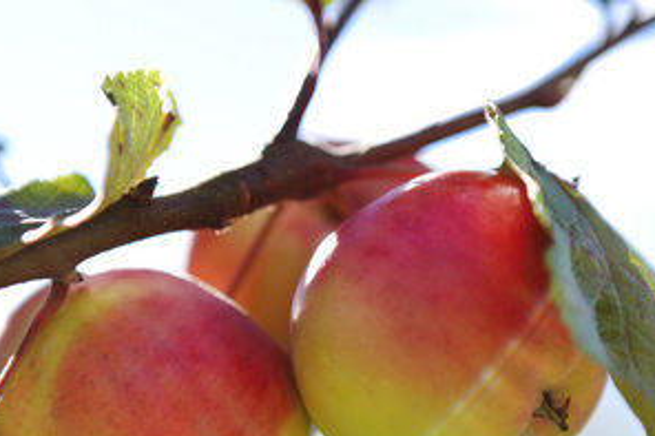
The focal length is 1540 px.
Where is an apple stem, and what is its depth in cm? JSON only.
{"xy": [253, 251], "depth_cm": 37.3}
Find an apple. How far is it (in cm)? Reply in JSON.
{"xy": [149, 421], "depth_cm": 30.0}
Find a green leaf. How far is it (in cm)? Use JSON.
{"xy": [633, 326], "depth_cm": 27.7}
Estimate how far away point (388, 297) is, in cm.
28.9
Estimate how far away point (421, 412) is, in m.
0.287
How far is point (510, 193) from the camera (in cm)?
29.9
